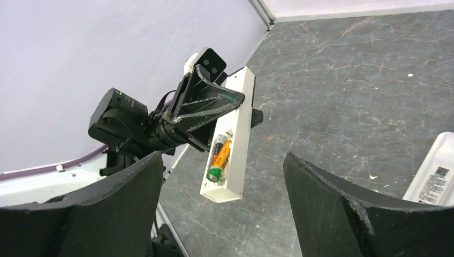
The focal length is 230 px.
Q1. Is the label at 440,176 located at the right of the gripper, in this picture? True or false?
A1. True.

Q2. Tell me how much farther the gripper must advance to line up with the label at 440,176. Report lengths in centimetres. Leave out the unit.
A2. 6.2

